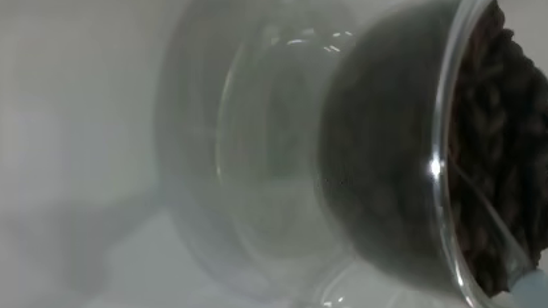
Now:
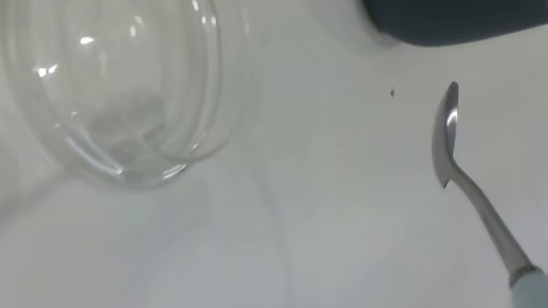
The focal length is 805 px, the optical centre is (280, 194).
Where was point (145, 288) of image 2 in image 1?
out of view
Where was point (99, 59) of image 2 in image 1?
out of view
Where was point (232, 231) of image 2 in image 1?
out of view
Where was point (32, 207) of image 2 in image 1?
out of view
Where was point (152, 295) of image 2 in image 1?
out of view
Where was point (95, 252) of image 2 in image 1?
out of view
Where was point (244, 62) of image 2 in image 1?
out of view
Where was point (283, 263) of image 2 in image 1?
out of view
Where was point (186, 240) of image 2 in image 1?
out of view
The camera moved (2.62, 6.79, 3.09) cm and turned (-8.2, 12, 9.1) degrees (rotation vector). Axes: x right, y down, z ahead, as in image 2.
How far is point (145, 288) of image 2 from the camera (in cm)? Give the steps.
In image 1: out of view, so can't triangulate
Depth by eye: about 26.6 cm
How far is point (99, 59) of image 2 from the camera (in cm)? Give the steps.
In image 1: out of view, so can't triangulate
Depth by eye: about 24.8 cm
